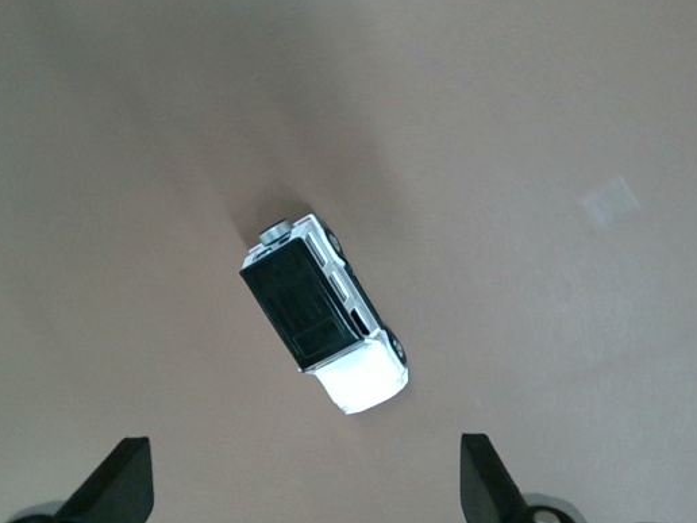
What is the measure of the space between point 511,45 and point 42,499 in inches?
18.56

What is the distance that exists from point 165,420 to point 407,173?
0.813ft

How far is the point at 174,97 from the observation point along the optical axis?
1.062 feet

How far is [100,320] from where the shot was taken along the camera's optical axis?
369mm

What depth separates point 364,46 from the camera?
0.988 feet

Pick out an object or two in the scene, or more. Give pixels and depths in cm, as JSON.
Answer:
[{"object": "jeep", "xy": [324, 325], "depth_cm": 29.6}]

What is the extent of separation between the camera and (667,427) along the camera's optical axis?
335 mm

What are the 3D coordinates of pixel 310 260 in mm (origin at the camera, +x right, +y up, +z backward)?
(-21, 1, -288)

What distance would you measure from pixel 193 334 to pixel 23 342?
13.3cm

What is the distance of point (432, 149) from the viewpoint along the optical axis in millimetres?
311

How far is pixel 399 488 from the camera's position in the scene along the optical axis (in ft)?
1.21

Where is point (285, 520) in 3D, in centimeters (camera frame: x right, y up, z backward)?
(-4.6, -19.1, -38.9)

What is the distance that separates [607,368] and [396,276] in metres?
0.14

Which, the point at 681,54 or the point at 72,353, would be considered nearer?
the point at 681,54

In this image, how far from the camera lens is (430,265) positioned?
329 mm

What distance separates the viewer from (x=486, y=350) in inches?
13.27

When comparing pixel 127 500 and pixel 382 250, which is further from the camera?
pixel 382 250

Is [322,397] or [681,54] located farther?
[322,397]
